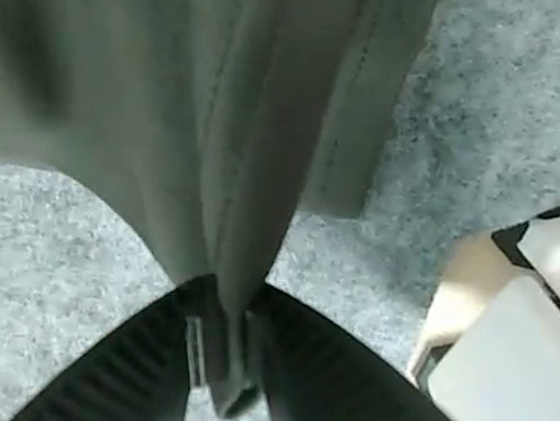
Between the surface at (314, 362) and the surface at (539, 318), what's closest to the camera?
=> The surface at (314, 362)
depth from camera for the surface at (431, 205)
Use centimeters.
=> 19.1 cm
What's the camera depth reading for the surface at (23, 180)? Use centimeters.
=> 17.7 cm
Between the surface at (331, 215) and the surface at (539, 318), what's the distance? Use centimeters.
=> 5.8 cm
